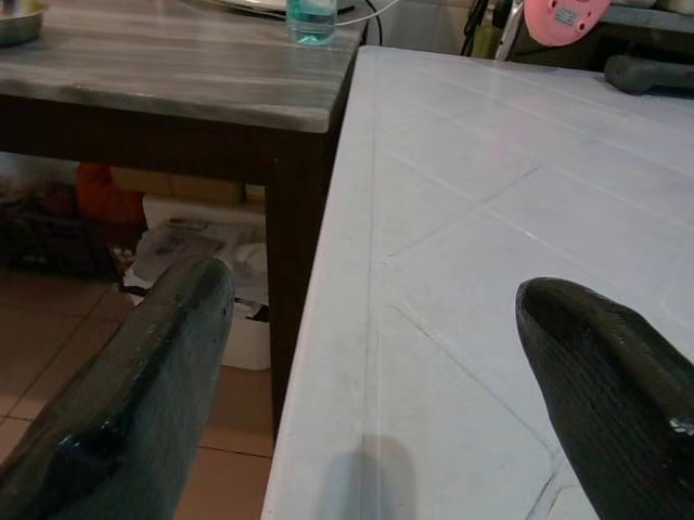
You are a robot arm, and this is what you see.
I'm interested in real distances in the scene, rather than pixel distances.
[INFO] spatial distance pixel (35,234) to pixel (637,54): 117.1 cm
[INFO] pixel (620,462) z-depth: 6.8 cm
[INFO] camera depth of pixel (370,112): 38.6 cm
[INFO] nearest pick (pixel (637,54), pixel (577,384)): Pixel (577,384)
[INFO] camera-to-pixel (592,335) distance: 7.6 cm
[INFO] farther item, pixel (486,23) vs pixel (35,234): Pixel (35,234)
